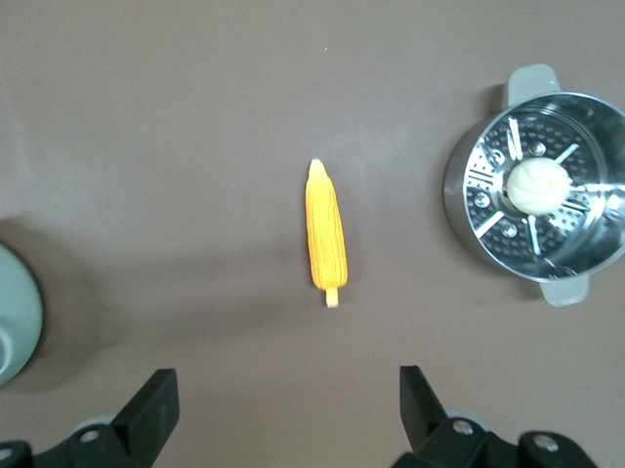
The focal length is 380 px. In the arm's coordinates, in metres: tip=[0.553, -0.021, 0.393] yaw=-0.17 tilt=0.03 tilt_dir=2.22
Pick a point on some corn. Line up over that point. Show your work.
Corn: at (326, 244)
Spot straight below the gripper: (311, 253)
Offset right in the image ≈ 0.022 m
Offset up in the image ≈ 0.014 m
Image right, in the arm's axes = (cos(yaw), sin(yaw)) = (cos(-0.17), sin(-0.17)) = (0.986, -0.169)
Image up, in the arm's axes = (-sin(yaw), cos(yaw)) = (0.169, 0.986)
Move = offset right × image right + offset up × image up = 0.022 × (0.986, -0.169) + 0.014 × (0.169, 0.986) = (0.024, 0.010) m
Goal = tip + move = (0.553, -0.021) + (0.024, 0.010) = (0.577, -0.011) m
Length of the move = √(0.024² + 0.010²) = 0.026 m
Lined up already (within 0.02 m)? 0.026 ≥ 0.02, so no
